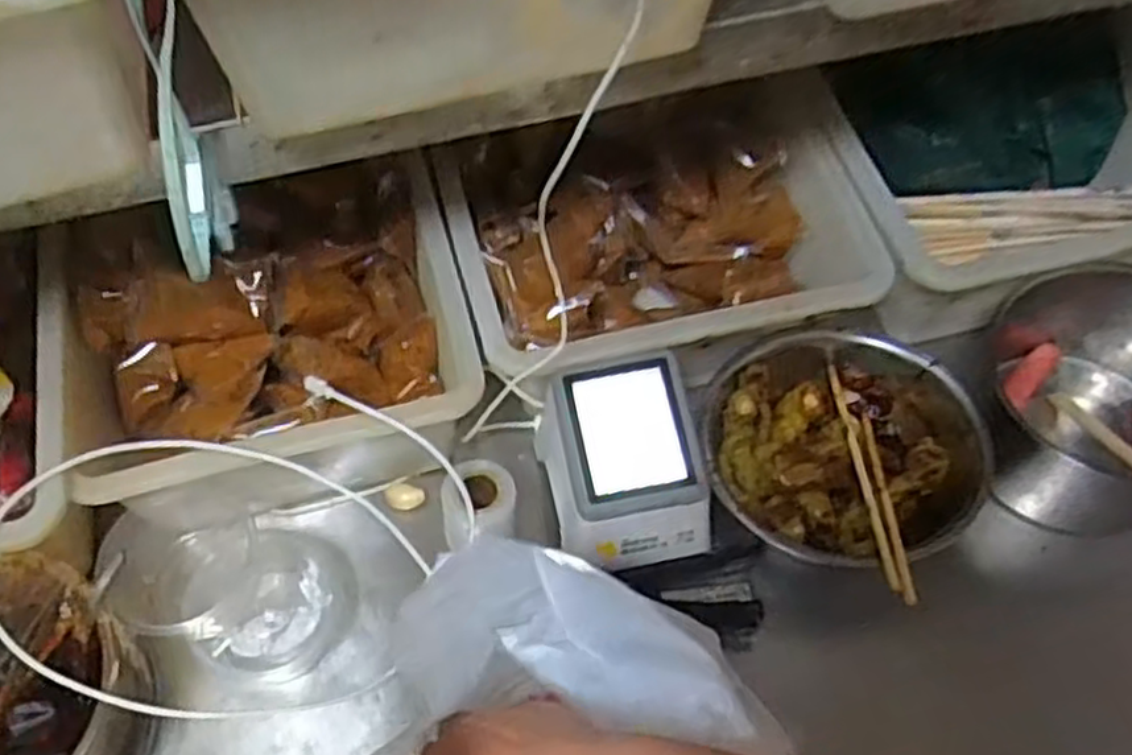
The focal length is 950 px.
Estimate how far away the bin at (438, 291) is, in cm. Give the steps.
Opposite edges: (63, 372), (459, 279)
Real size ~ 29.1 cm
Apparent size = sqrt((459 - 63)**2 + (372 - 279)**2) = 407 px
Distance from the camera = focal length * real size / apparent size = 950 * 29.1 / 407 = 67.9 cm
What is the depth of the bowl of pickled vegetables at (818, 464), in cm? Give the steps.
Opposite edges: (704, 449), (991, 449)
Real size ~ 19.9 cm
Apparent size = 991 - 704 = 287 px
Distance from the camera = focal length * real size / apparent size = 950 * 19.9 / 287 = 65.9 cm
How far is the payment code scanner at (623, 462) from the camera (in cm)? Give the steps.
Opposite edges: (596, 364), (646, 566)
Real size ~ 13.8 cm
Apparent size = sqrt((646 - 596)**2 + (566 - 364)**2) = 208 px
Distance from the camera = focal length * real size / apparent size = 950 * 13.8 / 208 = 63.0 cm
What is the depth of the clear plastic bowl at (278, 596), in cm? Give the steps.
Opposite edges: (203, 612), (358, 612)
Real size ~ 10.5 cm
Apparent size = 358 - 203 = 155 px
Distance from the camera = focal length * real size / apparent size = 950 * 10.5 / 155 = 64.4 cm
